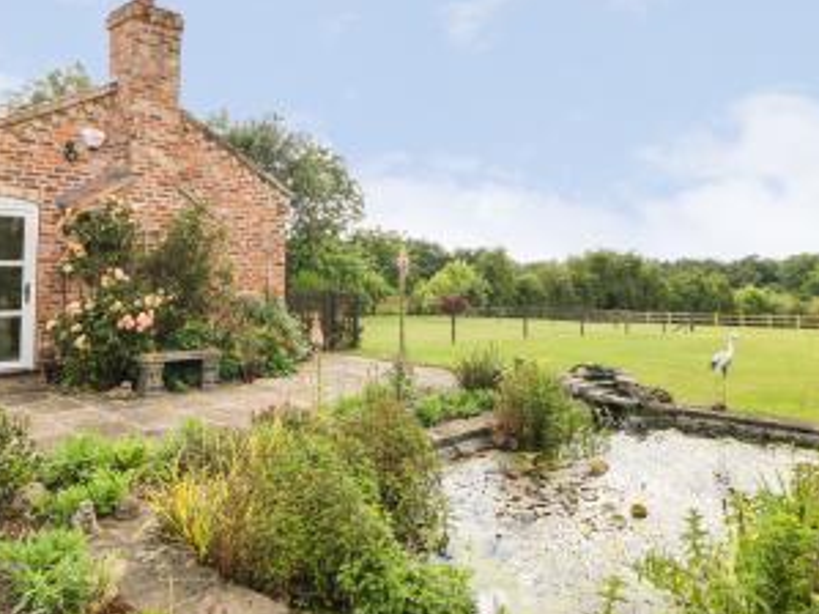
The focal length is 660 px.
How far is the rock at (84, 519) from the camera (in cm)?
395.5
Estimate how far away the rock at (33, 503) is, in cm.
415.8
